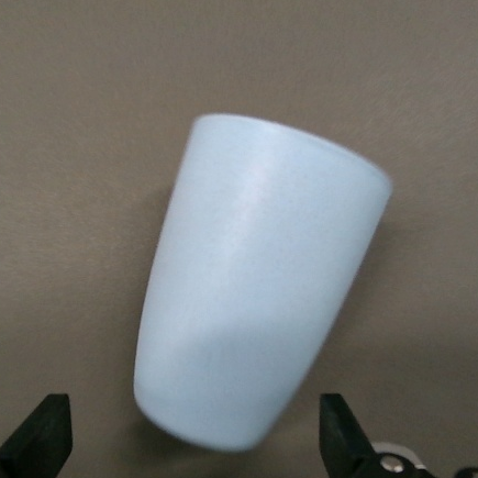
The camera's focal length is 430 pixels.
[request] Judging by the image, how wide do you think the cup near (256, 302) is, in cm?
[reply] The cup near (256, 302): about 6.7 centimeters.
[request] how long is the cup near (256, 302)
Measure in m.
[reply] About 0.106 meters, I think.
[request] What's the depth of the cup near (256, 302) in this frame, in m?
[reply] Around 0.130 meters.
